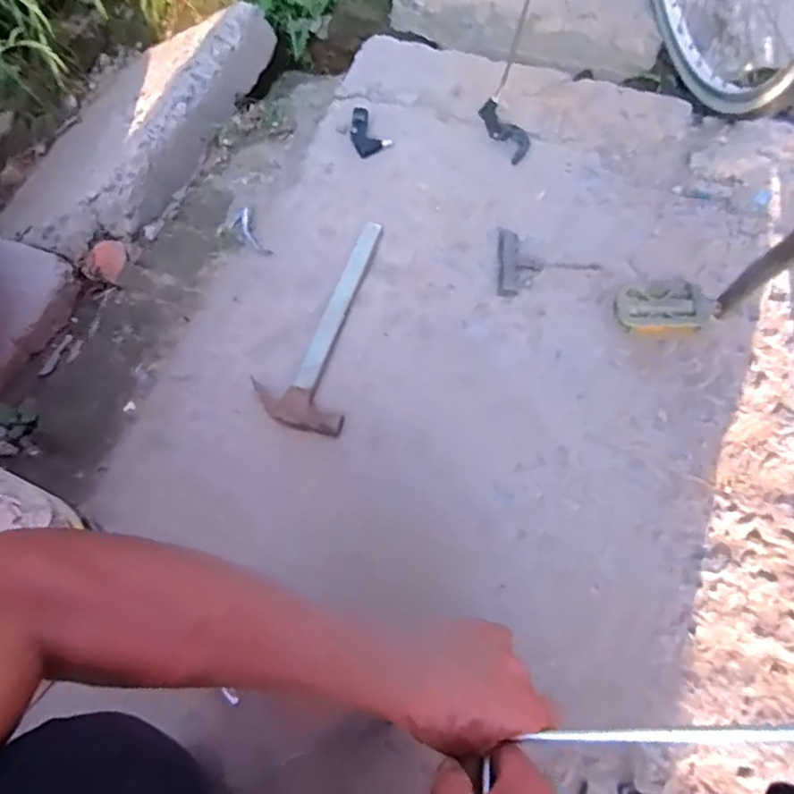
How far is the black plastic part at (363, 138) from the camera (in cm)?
90.3
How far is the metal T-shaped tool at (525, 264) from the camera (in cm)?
77.4
